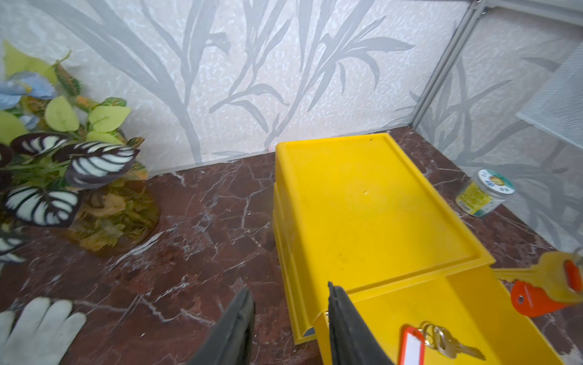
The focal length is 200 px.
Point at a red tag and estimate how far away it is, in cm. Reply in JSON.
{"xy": [414, 340], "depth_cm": 21.0}
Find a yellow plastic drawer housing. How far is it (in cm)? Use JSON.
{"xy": [369, 232], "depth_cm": 21.5}
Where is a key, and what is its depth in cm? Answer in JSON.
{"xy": [450, 347], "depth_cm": 21.2}
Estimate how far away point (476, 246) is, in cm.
21.0
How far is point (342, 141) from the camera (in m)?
0.31
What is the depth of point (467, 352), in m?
0.21
